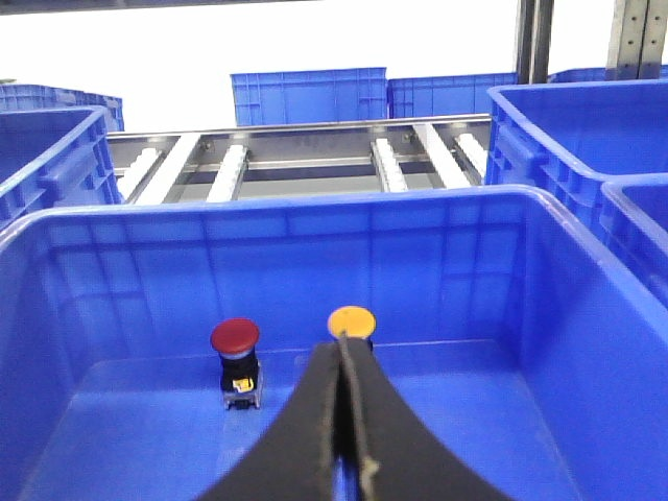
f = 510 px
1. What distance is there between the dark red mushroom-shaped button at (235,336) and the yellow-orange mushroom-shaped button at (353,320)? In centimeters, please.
Estimated: 9.5 centimeters.
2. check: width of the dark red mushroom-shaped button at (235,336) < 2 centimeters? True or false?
false
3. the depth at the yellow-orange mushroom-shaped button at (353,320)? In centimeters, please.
The depth is 41.7 centimeters.
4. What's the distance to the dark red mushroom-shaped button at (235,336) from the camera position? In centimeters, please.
About 41.2 centimeters from the camera.
